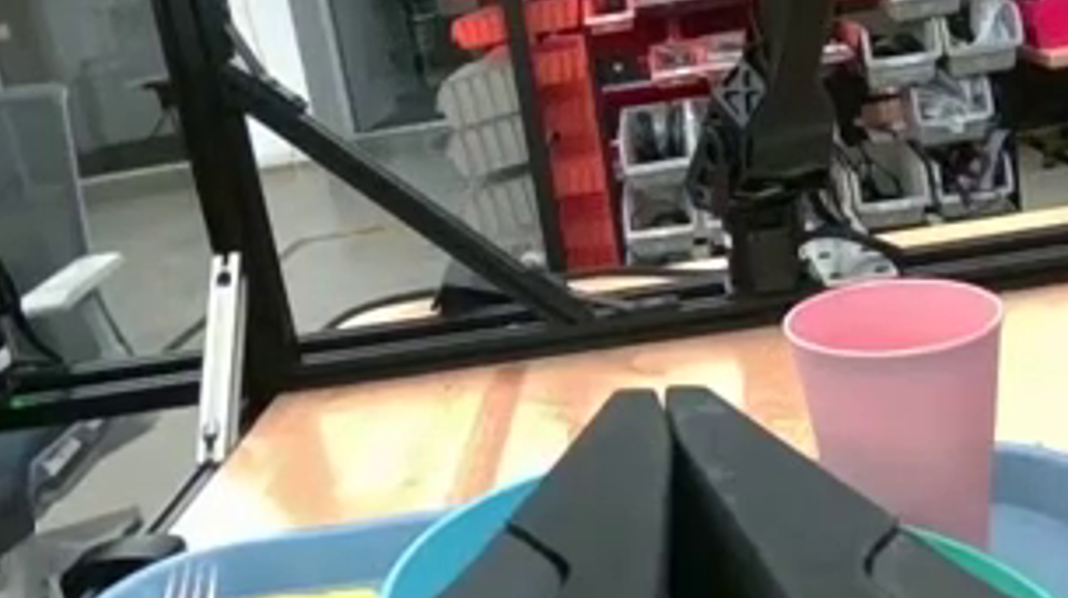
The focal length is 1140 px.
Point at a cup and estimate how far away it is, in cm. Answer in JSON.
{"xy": [926, 470], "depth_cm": 41.6}
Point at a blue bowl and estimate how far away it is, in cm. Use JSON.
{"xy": [442, 540], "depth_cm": 38.6}
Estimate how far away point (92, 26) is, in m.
4.79
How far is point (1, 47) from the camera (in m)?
4.80
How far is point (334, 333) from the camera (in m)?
0.85
